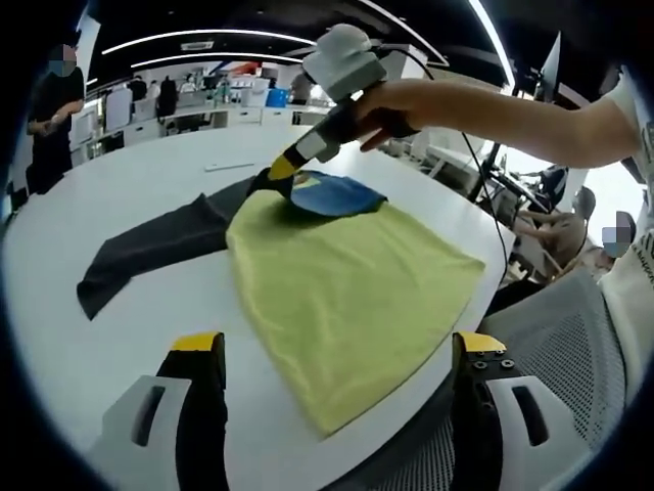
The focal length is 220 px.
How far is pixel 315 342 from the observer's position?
7.32 inches

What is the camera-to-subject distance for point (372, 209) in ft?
1.33

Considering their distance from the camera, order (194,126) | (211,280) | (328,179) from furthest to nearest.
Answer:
1. (194,126)
2. (328,179)
3. (211,280)

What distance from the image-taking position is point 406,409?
0.14m

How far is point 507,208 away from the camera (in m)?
1.45

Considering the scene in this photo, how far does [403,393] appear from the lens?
6.14 inches

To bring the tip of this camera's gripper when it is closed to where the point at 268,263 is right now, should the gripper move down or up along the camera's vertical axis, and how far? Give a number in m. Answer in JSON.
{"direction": "up", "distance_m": 0.027}

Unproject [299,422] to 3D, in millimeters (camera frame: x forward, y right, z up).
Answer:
(124, -28, -139)

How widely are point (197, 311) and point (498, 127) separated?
13.25 inches

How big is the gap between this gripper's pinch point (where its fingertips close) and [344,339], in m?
0.08

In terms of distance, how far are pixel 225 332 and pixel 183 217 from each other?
0.718 feet

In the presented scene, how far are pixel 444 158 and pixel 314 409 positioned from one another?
2.38 meters

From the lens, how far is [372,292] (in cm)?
25.0

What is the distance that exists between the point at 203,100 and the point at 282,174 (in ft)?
11.70

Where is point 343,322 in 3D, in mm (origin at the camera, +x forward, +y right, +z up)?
(209, 8, -80)

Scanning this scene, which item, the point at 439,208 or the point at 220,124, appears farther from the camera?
the point at 220,124

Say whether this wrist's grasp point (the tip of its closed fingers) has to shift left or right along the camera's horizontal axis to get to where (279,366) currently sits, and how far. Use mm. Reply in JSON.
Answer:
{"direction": "left", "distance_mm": 46}

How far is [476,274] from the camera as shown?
0.32 metres

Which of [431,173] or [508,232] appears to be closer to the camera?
[508,232]

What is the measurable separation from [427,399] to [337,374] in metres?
0.09

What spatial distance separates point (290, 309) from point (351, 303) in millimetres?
66

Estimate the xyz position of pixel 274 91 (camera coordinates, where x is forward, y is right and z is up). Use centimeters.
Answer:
(204.3, -73.9, 181.1)

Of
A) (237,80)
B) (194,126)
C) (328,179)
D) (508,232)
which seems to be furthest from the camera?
(237,80)

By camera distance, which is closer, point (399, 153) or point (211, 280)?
point (211, 280)

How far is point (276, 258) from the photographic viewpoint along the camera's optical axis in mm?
260

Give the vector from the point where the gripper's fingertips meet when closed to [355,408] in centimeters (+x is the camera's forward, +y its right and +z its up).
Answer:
(1.6, 1.8, -8.5)

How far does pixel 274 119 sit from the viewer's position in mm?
2132
